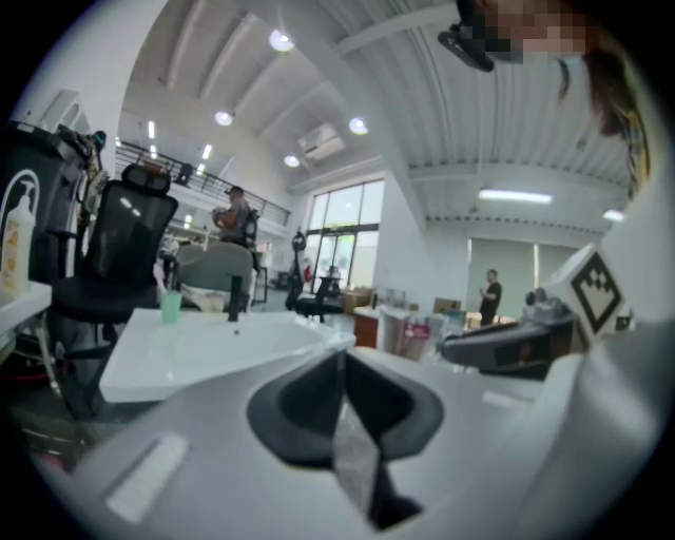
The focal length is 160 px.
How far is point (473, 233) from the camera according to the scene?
3.144m

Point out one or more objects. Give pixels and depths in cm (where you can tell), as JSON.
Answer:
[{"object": "counter", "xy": [201, 354], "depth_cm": 29.9}, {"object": "green cup", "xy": [171, 306]}, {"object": "dark faucet", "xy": [234, 300], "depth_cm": 52.6}]

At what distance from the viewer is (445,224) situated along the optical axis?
3.549m

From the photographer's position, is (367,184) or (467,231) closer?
(467,231)

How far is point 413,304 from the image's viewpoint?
12.393ft

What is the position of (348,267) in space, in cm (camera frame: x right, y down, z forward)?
(32.1, -7.5, 524.1)

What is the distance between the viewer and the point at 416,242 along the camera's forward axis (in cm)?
394.3

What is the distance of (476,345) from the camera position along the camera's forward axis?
0.108m

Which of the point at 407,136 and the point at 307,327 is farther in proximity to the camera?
the point at 407,136

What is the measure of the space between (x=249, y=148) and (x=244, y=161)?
0.562 metres

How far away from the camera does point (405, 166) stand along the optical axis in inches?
79.84

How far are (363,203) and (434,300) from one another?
381.1 centimetres

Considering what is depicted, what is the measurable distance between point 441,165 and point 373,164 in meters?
3.325

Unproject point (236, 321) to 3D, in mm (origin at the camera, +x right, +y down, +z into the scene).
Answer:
(-390, 197, 531)

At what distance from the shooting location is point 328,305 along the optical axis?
153.9cm

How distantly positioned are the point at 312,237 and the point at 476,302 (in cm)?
572.6

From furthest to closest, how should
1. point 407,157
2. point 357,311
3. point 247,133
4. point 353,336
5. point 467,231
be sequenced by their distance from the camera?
point 247,133
point 467,231
point 407,157
point 357,311
point 353,336

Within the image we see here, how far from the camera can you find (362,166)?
471.9 centimetres
